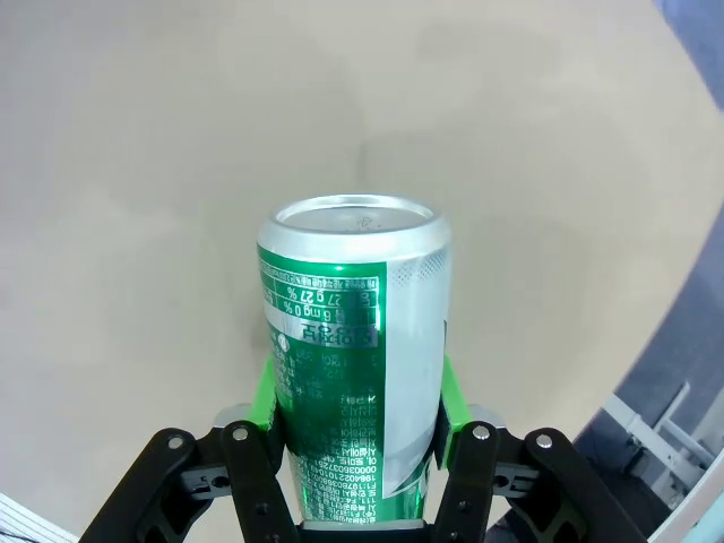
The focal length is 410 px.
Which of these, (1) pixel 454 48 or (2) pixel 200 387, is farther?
(2) pixel 200 387

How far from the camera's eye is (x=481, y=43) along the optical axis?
0.178m

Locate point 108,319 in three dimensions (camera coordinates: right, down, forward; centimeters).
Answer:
(-13.6, 2.1, 18.9)

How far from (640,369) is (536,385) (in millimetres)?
1666

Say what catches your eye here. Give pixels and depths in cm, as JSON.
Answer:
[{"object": "green can", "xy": [353, 328], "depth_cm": 9.4}]

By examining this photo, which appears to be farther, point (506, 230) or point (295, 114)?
point (506, 230)

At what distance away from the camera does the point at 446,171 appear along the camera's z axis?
197mm

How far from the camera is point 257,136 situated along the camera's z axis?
17.6cm

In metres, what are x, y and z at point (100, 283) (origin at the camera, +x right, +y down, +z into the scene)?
(-0.136, 0.001, 0.182)

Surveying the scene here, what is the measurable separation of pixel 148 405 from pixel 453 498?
0.642ft

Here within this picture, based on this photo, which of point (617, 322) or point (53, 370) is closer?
point (53, 370)

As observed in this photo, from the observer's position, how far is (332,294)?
92mm

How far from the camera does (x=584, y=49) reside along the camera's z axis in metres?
0.187

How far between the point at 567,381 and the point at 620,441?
6.116ft

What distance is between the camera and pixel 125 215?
17.5 cm

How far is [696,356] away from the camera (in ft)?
5.109

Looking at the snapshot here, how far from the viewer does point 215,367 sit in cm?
20.8

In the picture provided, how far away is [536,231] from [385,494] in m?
0.168
